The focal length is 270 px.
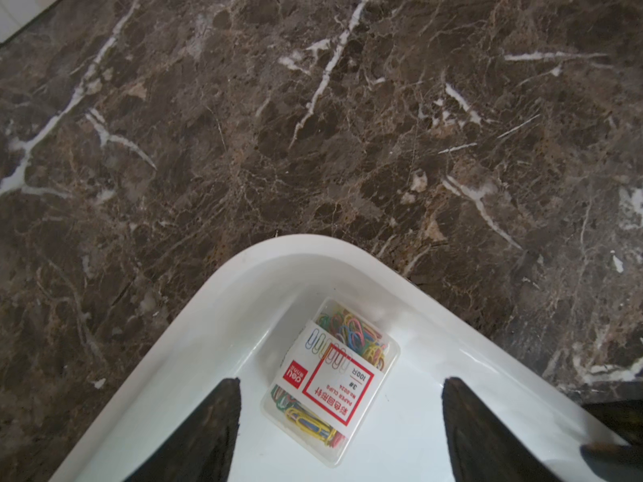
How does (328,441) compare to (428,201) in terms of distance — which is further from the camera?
(428,201)

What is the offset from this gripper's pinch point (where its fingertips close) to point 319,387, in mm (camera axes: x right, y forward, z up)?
(-8, 51, -24)

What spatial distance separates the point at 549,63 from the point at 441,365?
0.774 feet

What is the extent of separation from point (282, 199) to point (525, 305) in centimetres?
18.0

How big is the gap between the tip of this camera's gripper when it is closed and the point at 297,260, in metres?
0.05

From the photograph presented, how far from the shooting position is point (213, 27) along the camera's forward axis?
0.23m

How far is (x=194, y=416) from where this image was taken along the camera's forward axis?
7.8 centimetres

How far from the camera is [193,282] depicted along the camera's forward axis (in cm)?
18.9

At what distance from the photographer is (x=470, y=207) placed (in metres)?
0.19

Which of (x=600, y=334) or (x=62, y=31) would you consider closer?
(x=600, y=334)

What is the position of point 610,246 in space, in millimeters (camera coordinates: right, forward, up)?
(204, 176, -3)

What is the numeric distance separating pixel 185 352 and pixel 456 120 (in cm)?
22.2

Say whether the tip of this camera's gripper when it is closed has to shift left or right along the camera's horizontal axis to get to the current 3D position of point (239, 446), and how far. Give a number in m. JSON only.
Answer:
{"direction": "left", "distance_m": 0.055}

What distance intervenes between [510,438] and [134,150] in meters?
0.26

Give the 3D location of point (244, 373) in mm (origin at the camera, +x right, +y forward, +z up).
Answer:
(-47, 173, -77)

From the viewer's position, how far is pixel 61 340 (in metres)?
0.19

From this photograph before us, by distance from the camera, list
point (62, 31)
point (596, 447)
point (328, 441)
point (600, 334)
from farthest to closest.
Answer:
point (62, 31) → point (600, 334) → point (328, 441) → point (596, 447)

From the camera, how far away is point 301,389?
14.7 centimetres

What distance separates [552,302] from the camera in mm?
172

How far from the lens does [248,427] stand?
16.7 centimetres

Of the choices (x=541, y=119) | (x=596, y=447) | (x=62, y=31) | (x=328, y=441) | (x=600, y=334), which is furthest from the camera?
(x=62, y=31)

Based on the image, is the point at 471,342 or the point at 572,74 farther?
the point at 572,74

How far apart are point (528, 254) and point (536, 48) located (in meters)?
0.16

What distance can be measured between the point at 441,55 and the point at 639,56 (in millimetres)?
161

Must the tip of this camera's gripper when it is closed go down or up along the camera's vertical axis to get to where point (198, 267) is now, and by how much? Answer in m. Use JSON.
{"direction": "up", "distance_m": 0.033}

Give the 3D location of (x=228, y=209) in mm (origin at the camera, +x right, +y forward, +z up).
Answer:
(-65, 196, 21)

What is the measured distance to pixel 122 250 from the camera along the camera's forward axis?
195 mm
